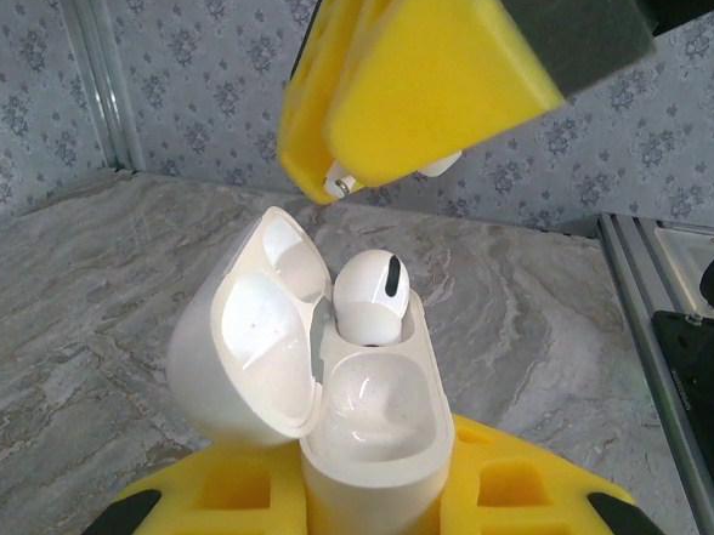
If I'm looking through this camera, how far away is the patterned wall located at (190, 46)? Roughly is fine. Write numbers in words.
Sixty-two centimetres
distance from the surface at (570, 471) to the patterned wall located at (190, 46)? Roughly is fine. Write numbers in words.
Sixty-eight centimetres
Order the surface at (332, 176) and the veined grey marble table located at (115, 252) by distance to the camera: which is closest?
The surface at (332, 176)
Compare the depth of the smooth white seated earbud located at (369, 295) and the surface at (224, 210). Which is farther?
The surface at (224, 210)
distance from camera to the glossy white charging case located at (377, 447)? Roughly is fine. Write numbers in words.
Six centimetres
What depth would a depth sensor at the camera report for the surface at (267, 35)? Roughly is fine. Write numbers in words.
Fifty-eight centimetres
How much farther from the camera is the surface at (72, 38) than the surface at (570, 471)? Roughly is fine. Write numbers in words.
Fifty-six centimetres
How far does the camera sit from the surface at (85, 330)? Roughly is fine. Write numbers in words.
Forty-three centimetres
